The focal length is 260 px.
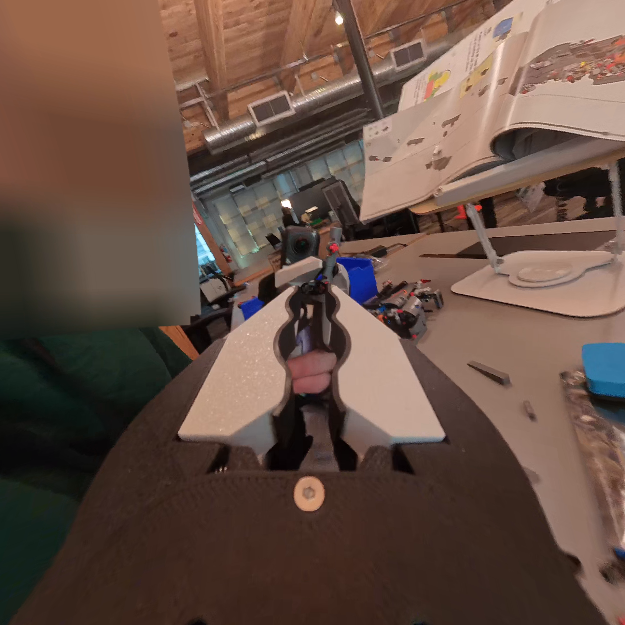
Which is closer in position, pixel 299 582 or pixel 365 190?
pixel 299 582

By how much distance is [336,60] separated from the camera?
483.2cm

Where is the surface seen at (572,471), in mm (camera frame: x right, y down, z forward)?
(178, 109, 180)

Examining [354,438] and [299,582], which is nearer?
[299,582]

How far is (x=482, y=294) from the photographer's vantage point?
41.8cm

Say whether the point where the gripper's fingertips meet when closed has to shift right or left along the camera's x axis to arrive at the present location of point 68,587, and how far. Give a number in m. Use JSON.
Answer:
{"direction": "left", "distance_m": 0.039}

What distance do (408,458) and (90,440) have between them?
26.3 centimetres

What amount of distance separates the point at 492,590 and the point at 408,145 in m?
0.57

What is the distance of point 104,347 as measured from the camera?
0.25 meters

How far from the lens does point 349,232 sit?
1.99 metres

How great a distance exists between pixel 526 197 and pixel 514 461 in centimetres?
306.7

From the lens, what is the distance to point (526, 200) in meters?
2.31

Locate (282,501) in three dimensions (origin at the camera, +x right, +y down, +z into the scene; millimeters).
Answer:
(-6, 35, 48)

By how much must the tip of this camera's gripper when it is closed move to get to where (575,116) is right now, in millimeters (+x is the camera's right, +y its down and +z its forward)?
(251, -173, 99)

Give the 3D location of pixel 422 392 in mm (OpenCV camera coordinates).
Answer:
(31, 23, 75)

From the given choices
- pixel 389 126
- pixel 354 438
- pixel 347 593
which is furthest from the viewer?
pixel 389 126

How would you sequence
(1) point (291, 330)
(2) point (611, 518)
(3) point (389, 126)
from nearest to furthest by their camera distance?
(1) point (291, 330) < (2) point (611, 518) < (3) point (389, 126)

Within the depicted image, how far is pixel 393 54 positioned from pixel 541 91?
6.05 m

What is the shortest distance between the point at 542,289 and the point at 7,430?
56.2cm

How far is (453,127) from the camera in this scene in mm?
405

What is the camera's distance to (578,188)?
1447mm

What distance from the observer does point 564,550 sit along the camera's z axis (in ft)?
0.49

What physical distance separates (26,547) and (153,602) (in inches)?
7.59

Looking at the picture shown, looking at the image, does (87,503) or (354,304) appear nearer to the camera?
(87,503)

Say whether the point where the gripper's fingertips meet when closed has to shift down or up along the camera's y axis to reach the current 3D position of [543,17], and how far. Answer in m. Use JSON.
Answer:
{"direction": "up", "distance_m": 0.345}

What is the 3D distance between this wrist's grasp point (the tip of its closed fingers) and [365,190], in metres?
0.45

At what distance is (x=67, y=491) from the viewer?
178mm
